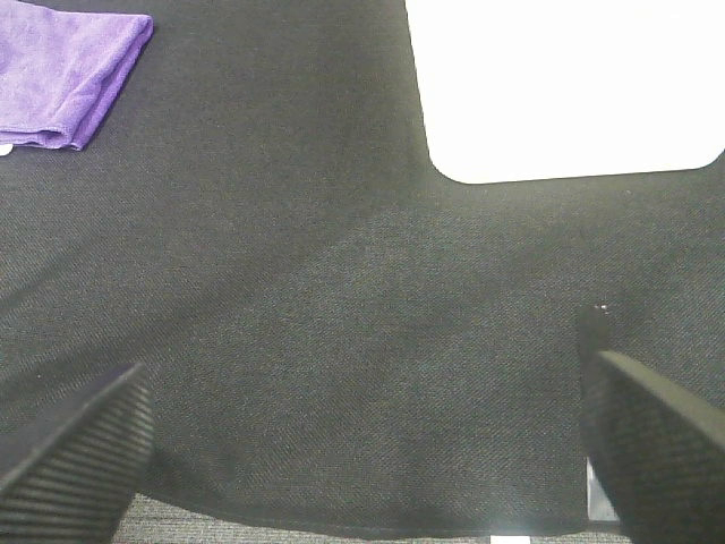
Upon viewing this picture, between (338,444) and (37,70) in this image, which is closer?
(338,444)

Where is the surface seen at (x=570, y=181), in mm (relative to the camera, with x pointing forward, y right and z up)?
(416, 152, 52)

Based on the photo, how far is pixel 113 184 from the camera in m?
0.432

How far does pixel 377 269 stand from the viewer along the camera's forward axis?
38.3cm

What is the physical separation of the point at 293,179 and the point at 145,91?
16.7 cm

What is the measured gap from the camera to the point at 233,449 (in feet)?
1.059

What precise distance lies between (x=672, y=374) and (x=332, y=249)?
8.78 inches

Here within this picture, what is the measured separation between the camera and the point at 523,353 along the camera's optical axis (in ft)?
1.139

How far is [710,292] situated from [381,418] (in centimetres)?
22.4

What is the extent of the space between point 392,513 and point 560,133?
259 mm

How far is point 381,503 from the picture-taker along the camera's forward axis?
12.01 inches

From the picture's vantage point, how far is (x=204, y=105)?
47.5 centimetres

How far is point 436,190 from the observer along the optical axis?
418mm

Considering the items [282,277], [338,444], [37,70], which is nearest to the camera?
[338,444]

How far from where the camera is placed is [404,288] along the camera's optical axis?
37.4cm

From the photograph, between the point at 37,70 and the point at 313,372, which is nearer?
the point at 313,372

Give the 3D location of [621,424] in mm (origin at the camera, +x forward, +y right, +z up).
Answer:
(102, 46, -31)

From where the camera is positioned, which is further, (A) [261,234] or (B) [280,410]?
(A) [261,234]

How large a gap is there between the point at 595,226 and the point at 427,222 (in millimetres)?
115

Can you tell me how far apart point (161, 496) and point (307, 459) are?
0.264ft

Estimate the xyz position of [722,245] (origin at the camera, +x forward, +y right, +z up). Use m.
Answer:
(0.381, 0.239, 0.005)

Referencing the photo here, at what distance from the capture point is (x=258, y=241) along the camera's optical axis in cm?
39.9

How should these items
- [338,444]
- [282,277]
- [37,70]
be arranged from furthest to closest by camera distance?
[37,70] → [282,277] → [338,444]
